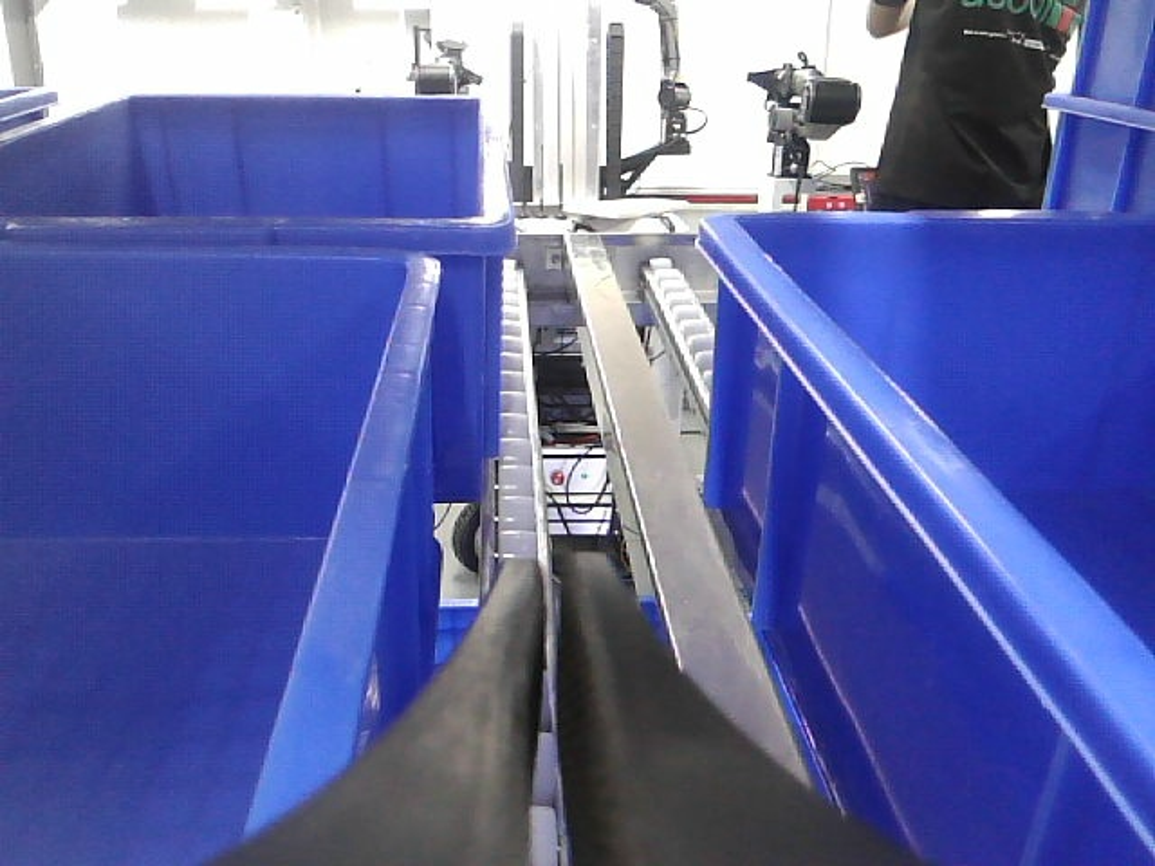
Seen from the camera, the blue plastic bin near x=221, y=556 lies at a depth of 18.2 inches.
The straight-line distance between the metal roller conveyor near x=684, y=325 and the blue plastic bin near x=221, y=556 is 19.7 inches.
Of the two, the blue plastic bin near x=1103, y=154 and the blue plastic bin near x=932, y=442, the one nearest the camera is the blue plastic bin near x=932, y=442.
